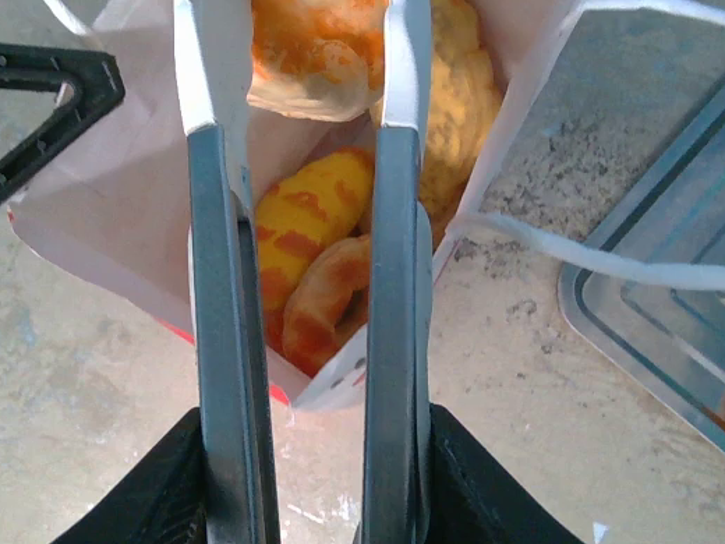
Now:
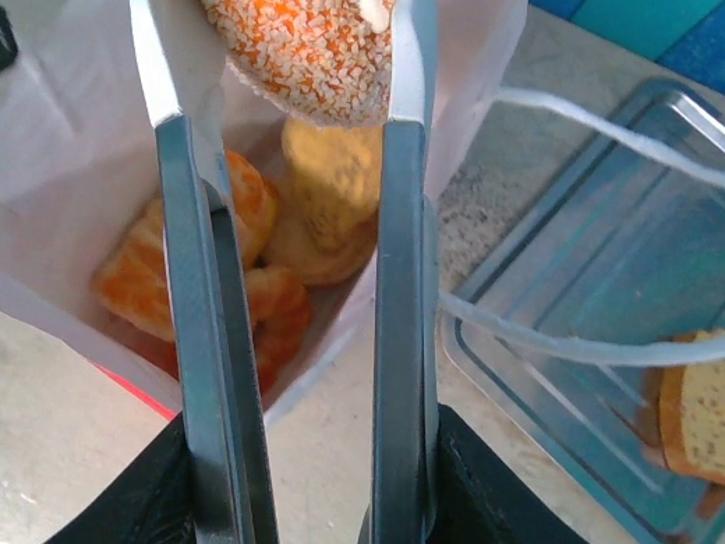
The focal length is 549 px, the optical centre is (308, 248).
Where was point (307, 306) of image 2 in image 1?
hidden
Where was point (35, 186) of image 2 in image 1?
[117, 166]
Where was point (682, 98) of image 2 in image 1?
out of view
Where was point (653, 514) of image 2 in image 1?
out of view
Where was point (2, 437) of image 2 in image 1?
[129, 411]
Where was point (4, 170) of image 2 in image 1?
[84, 152]
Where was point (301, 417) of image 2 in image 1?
hidden
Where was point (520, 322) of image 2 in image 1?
[654, 284]
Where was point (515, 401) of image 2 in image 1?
[652, 371]
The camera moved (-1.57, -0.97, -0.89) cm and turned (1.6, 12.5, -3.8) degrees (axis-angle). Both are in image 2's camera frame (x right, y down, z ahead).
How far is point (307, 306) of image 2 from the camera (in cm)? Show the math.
In image 1: hidden, so can't triangulate
Depth by eye: about 38.5 cm
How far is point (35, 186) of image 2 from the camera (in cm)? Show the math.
In image 1: (117, 166)
Lens distortion: small
Corrected for the turn = (117, 166) rotated by (-1.6, -12.5, 3.8) degrees = (-23, 156)
Parallax in x = -23 - 35 = -58 px
Pixels from centre = -23 - 308 = -331 px
Depth = (focal length * move right - pixels from centre * move ahead) / parallax = (549 * (-1.57) - (-331) * (-0.89)) / (-58) = (-861.93 - 294.59) / (-58) = -1156.52 / (-58) = 19.9 cm
